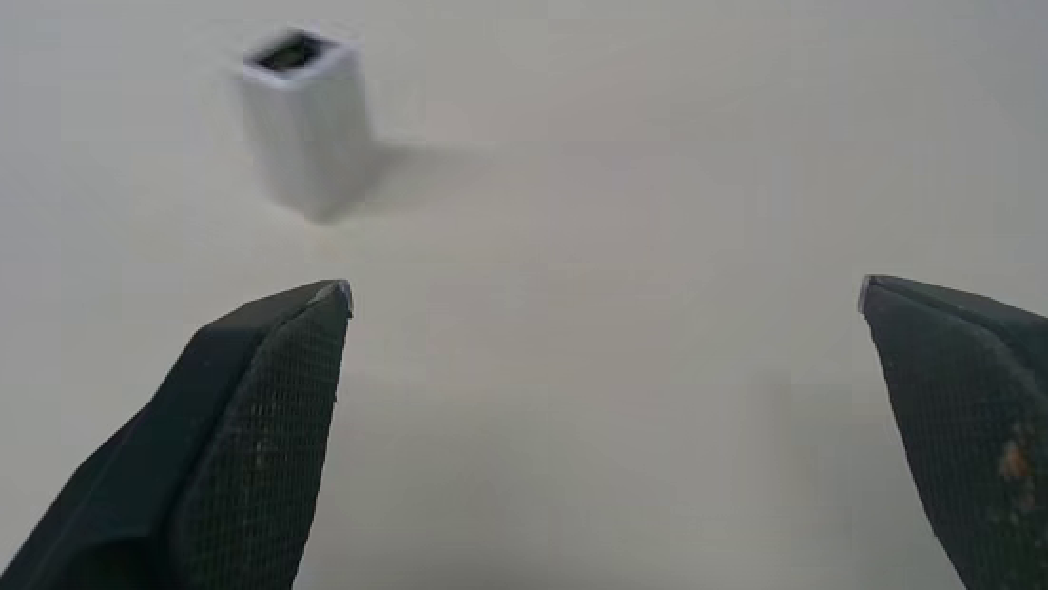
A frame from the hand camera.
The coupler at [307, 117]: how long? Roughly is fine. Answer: I'd put the coupler at [307, 117] at 4 centimeters.
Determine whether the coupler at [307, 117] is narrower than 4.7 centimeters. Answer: Yes
